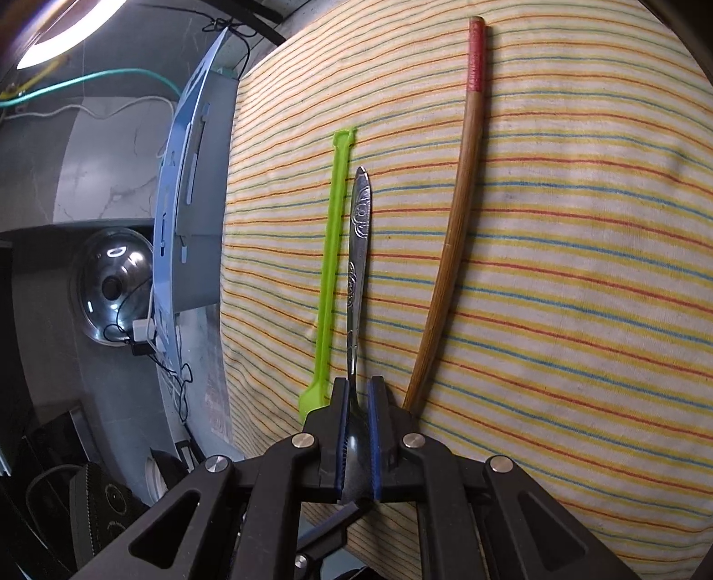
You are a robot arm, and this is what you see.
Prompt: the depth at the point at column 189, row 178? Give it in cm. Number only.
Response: 20.6

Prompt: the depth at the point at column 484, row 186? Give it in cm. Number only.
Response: 8.4

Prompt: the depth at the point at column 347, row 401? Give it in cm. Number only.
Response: 10.0

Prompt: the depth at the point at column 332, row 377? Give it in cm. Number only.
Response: 14.0

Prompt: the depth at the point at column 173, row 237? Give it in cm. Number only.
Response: 20.5

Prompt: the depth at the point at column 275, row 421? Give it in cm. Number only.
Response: 17.7

